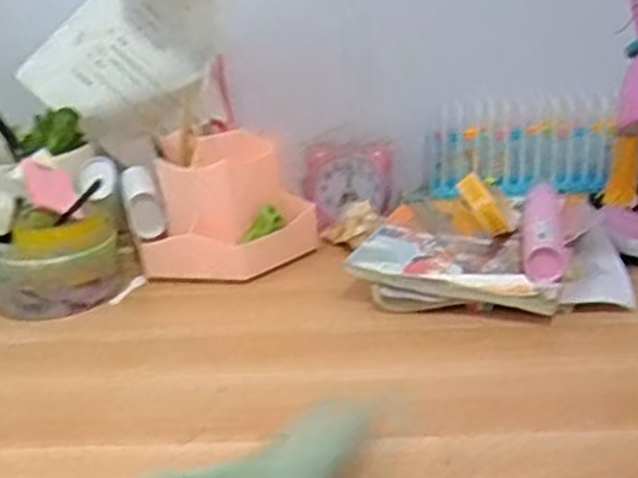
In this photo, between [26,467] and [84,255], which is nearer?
[26,467]

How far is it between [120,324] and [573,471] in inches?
16.70

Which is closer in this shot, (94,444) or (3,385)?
(94,444)

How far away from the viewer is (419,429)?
54.2 centimetres

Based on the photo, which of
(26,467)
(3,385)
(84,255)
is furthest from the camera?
(84,255)

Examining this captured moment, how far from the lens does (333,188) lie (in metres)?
0.89

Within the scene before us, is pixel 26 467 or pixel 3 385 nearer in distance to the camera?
pixel 26 467

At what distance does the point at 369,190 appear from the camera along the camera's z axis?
0.88 metres

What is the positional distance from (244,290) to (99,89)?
0.27 metres

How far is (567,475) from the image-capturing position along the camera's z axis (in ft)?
1.55

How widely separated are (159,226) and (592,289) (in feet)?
1.36

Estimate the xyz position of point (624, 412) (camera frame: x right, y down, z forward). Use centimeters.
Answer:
(20.7, 11.7, 52.4)

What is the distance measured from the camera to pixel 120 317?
0.74 meters

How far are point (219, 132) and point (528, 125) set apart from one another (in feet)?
1.06

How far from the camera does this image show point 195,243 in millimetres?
784

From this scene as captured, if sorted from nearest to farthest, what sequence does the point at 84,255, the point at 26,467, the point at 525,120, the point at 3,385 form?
the point at 26,467 < the point at 3,385 < the point at 84,255 < the point at 525,120

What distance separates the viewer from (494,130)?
846mm

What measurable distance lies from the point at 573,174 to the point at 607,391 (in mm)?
358

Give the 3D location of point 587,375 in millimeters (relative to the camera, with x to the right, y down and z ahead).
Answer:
(198, 100, 575)

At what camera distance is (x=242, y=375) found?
0.63 m

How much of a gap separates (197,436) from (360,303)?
21.1cm

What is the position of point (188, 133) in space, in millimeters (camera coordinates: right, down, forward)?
(-124, -100, 806)

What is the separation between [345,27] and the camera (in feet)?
2.91
